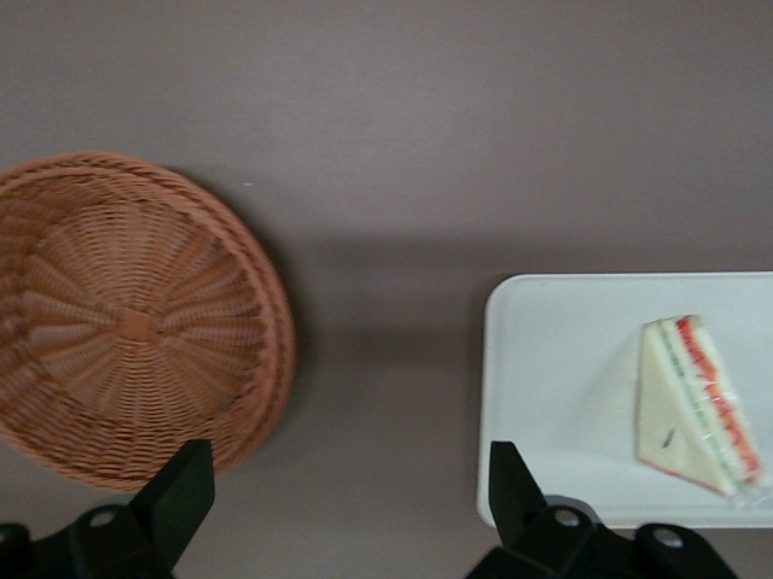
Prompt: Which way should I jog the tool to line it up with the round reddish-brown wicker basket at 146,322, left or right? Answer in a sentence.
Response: The lateral correction needed for the round reddish-brown wicker basket is to the left.

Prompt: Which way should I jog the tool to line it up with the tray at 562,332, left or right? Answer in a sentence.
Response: The lateral correction needed for the tray at 562,332 is to the right.

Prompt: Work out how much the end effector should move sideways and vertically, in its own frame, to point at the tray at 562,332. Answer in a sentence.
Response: The alignment correction needed for the tray at 562,332 in the gripper's own frame is 17.2 centimetres to the right and 2.5 centimetres down.

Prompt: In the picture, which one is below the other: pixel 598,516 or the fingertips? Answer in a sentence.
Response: Pixel 598,516 appears below the fingertips in the picture.

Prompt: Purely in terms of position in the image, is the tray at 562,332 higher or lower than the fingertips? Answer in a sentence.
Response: The tray at 562,332 is higher in the image.

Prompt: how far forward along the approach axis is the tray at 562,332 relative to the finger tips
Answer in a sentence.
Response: In the gripper's forward direction, the gap from the tips to the tray at 562,332 measures 26.4 centimetres.

